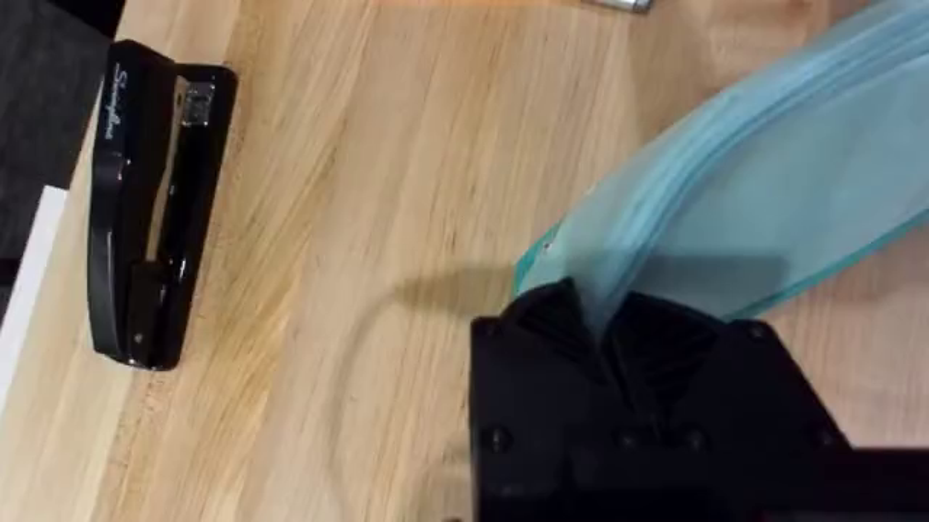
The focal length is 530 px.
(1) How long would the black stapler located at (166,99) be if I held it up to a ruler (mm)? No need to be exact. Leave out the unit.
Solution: 166
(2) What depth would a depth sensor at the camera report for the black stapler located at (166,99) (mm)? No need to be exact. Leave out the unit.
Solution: 289
